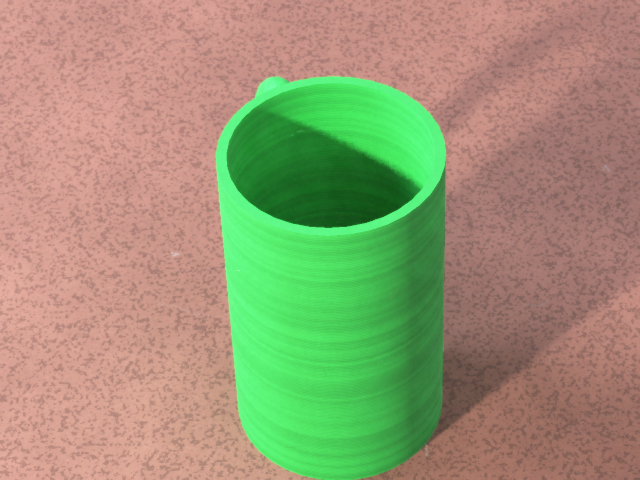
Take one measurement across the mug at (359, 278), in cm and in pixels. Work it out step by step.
Real span ≈ 6.3 cm
Opposite edges: (227, 278), (443, 278)
Span in pixels = 443 - 227 = 216 px
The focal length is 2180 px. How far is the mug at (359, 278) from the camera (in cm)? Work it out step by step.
Distance = focal length * real span / span in pixels = 2180 * 6.3 / 216 = 63.6 cm
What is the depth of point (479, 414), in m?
0.689
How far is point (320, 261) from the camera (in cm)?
60.2
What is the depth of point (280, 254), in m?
0.605
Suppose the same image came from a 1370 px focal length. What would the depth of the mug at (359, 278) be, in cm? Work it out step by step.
Distance = focal length * real span / span in pixels = 1370 * 6.3 / 216 = 40.0 cm
